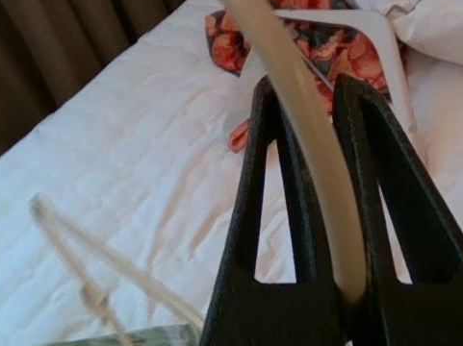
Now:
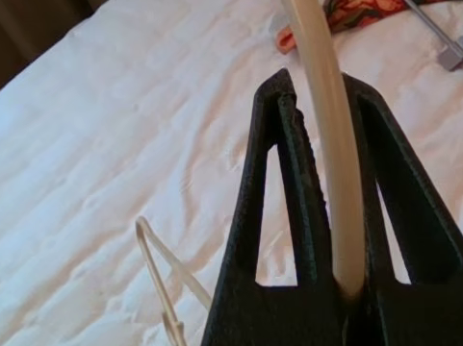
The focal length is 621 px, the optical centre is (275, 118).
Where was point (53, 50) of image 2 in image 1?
[19, 146]
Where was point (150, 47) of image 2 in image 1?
[112, 144]
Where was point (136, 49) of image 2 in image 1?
[99, 146]
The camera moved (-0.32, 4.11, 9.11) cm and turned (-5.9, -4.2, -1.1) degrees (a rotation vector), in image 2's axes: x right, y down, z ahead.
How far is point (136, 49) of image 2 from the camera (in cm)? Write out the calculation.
Same point in image 1: (99, 146)
Lens distortion: small
Without the rotation = (99, 146) rotated by (5.9, 4.2, 1.1) degrees = (147, 79)
Shift in y = 79 - 49 = 30 px
Pixels from centre = 79 - 118 = -39 px
Depth = (focal length · move down - pixels from centre · move ahead) / shift = (621 · 4.11 - (-39) · 9.11) / 30 = (2552.31 - (-355.29)) / 30 = 2907.6 / 30 = 96.9 cm
